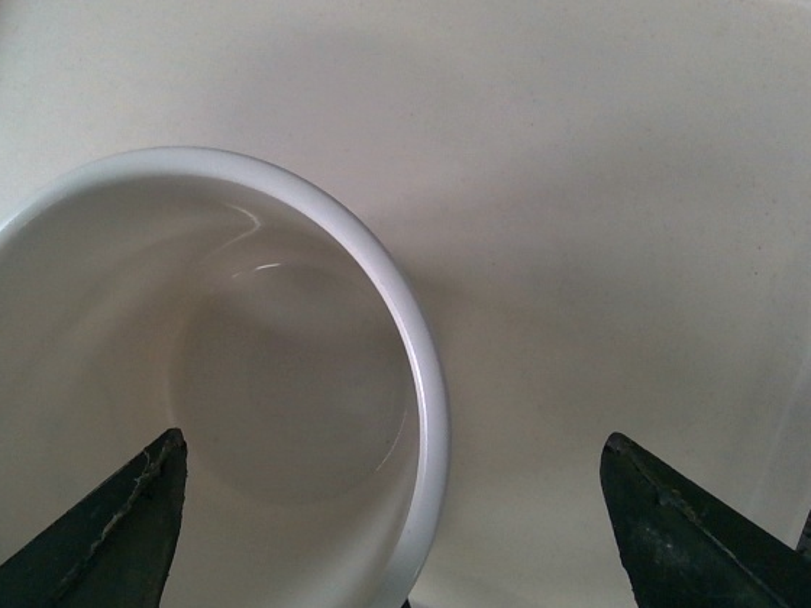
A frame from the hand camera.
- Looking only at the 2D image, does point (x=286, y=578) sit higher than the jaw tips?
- No.
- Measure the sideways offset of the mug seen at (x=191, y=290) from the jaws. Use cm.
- 5.6 cm left.
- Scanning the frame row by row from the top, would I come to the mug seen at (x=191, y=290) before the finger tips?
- Yes.
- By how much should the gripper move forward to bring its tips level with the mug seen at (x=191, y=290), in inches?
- Approximately 3.2 in.
